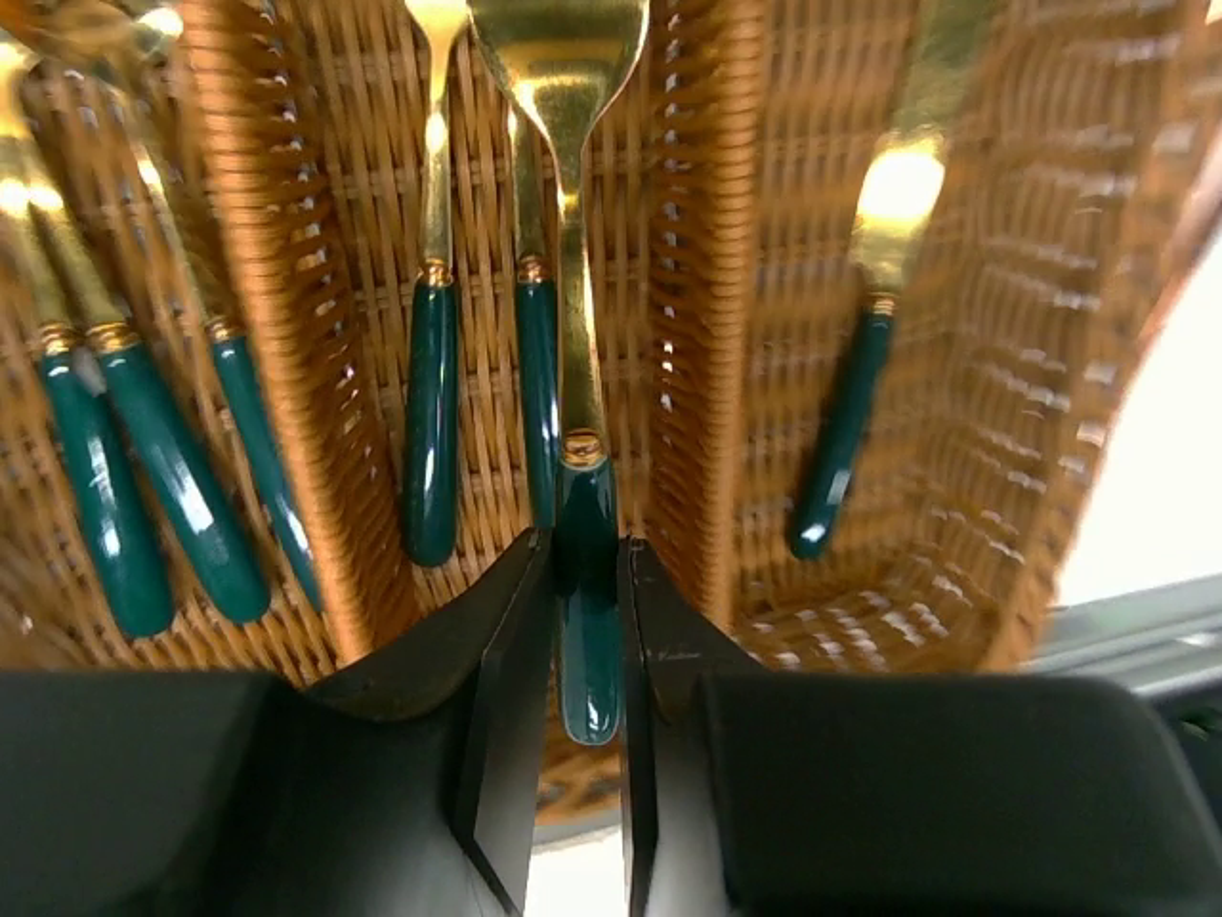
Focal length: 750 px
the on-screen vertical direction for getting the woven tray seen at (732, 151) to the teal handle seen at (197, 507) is down
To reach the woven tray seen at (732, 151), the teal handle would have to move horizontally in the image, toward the right.
